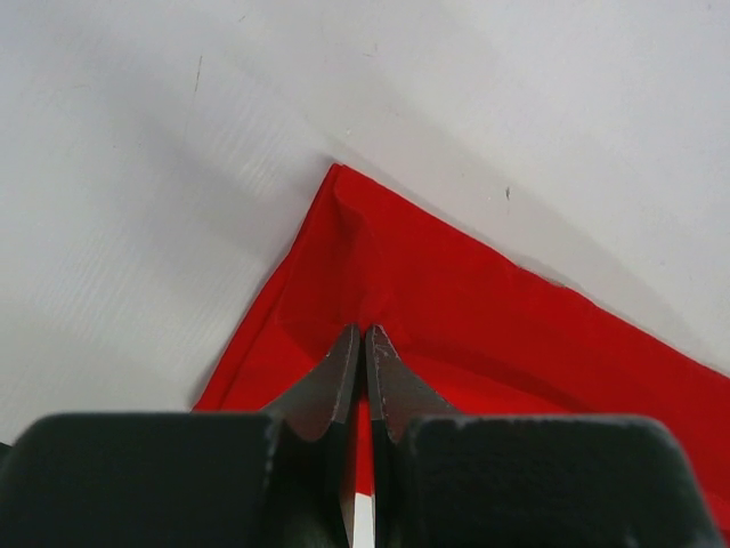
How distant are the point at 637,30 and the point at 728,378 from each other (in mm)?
265

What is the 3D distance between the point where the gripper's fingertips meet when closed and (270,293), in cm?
11.1

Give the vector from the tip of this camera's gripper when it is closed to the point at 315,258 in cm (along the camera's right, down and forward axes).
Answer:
(-2.5, -3.1, 10.0)

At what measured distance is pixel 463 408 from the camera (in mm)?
283

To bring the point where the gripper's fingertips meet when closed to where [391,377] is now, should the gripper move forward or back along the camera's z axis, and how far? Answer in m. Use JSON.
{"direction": "back", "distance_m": 0.053}

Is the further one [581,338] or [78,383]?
[581,338]

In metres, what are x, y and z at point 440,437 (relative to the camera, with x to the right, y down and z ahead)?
(0.006, 0.011, 0.032)

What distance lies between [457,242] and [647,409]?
19.4cm

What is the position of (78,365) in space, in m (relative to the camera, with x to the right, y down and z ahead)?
(-0.152, 0.044, 0.238)

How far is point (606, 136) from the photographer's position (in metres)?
0.276

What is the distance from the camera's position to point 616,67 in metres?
0.267

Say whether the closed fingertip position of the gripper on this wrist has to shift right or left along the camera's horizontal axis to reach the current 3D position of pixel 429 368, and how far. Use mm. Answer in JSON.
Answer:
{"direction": "right", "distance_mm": 42}

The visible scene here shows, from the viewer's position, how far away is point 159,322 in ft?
0.793

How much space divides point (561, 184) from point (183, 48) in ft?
0.737

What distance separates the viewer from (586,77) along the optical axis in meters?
0.264

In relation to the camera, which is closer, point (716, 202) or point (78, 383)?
point (78, 383)

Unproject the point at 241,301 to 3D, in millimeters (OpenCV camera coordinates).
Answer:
(-68, 10, 248)

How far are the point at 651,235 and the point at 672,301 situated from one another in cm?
5.6

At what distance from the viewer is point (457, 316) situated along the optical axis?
0.272 metres

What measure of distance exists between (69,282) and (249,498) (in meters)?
0.242

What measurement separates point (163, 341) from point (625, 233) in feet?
0.974

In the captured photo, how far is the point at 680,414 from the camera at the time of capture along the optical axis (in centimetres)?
32.6

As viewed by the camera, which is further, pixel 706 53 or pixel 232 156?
pixel 706 53

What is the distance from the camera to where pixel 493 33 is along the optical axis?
24.5 centimetres

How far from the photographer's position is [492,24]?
0.799 ft
